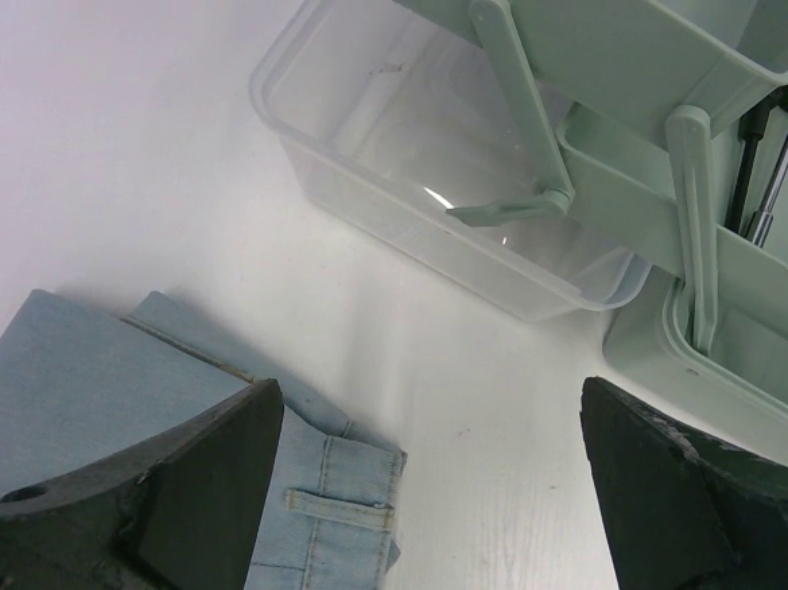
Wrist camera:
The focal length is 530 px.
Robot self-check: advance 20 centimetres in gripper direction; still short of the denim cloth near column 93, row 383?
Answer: no
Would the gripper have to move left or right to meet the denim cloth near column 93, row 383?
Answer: left
